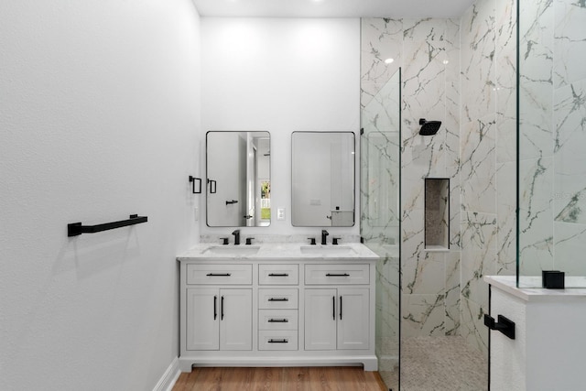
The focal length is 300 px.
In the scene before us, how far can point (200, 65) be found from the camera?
111 inches

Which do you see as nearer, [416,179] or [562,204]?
[562,204]

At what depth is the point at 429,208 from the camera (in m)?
2.99

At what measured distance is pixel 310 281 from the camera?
234 cm

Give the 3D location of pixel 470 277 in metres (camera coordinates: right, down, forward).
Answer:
(1.61, 0.75, 2.71)

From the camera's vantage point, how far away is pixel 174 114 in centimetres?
220

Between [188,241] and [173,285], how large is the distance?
1.42 feet

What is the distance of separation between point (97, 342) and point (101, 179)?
2.31 ft

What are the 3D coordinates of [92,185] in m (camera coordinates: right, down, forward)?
(-0.85, -0.04, 1.26)

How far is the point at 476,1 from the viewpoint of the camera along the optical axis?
8.70ft

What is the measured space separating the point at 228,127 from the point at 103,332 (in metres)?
2.00

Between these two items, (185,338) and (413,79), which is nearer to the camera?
(185,338)

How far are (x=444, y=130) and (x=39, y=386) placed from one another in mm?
3248

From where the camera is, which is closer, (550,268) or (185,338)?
(550,268)

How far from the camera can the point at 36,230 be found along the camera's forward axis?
0.99 meters

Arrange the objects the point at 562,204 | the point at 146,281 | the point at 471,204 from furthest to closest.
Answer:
the point at 471,204 → the point at 146,281 → the point at 562,204

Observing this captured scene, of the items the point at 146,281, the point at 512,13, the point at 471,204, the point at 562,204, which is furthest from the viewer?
the point at 471,204

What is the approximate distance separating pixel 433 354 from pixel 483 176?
161 cm

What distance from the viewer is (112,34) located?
140 cm

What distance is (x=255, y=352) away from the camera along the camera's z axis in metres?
2.32

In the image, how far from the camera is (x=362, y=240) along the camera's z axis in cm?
288

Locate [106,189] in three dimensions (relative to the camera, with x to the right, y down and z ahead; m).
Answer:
(-0.85, -0.03, 1.36)

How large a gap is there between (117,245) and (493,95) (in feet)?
9.48
